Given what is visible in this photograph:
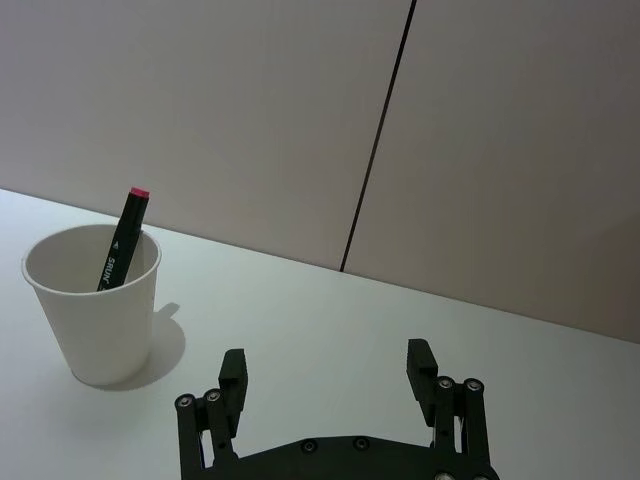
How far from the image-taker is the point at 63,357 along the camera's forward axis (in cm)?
34.2

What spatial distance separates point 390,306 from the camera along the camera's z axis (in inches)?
19.06

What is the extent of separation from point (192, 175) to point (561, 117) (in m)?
0.407

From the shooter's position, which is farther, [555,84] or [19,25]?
[19,25]

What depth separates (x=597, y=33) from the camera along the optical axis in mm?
341

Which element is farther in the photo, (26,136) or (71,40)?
(26,136)

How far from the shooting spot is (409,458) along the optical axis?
0.107 metres

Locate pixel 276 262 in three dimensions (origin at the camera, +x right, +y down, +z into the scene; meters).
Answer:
(-0.053, 0.029, 0.516)

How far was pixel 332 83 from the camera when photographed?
1.312ft

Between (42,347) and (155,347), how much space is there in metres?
0.094

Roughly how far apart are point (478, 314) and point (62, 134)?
22.30 inches

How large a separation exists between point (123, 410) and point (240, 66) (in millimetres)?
339

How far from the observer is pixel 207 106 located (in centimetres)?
43.4

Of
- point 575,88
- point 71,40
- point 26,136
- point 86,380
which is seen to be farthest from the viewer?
point 26,136

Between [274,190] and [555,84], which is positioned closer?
[555,84]

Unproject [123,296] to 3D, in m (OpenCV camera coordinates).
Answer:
(-0.137, 0.040, 0.278)

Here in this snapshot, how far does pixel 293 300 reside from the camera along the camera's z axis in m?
0.463

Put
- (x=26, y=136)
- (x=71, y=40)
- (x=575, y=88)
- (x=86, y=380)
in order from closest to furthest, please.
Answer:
(x=86, y=380)
(x=575, y=88)
(x=71, y=40)
(x=26, y=136)

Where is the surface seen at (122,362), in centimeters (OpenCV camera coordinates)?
(-15.9, 10.0, 32.0)

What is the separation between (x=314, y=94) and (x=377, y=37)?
8.2 cm

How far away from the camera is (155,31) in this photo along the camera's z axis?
399mm

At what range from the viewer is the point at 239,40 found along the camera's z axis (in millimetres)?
391

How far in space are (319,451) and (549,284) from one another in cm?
47.4
